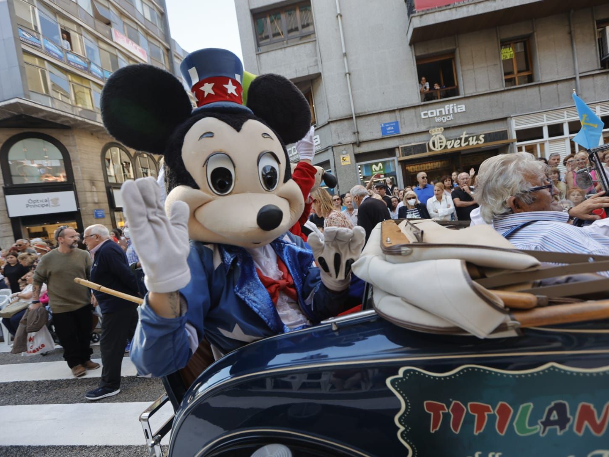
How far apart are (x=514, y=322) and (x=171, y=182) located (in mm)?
1446

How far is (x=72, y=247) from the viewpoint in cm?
451

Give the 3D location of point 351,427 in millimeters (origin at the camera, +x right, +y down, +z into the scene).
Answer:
(140, 586, 1071)

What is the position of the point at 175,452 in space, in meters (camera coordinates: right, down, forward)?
(-0.48, 0.83, 1.37)

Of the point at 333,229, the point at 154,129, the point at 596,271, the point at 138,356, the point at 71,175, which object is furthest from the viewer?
the point at 71,175

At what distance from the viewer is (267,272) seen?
5.73ft

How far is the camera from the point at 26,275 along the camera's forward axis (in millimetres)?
6455

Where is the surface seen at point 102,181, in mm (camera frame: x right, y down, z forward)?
(-9818, -2277, 18065)

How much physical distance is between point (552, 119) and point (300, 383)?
1437 cm

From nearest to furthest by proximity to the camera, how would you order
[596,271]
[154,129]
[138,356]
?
[596,271], [138,356], [154,129]

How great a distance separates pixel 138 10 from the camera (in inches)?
879

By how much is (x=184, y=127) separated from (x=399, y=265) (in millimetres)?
1179

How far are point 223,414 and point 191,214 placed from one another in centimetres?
80

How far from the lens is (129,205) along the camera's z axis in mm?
1031

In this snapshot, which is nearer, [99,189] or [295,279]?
[295,279]

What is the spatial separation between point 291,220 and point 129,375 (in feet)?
12.0

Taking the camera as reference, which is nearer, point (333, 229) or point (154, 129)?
point (333, 229)

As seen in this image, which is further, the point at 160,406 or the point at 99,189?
the point at 99,189

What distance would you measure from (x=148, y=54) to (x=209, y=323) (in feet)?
85.3

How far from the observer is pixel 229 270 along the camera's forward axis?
1606 millimetres

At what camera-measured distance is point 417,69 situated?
12.9 metres

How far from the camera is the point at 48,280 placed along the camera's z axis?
4441mm

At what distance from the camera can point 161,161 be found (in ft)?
6.11
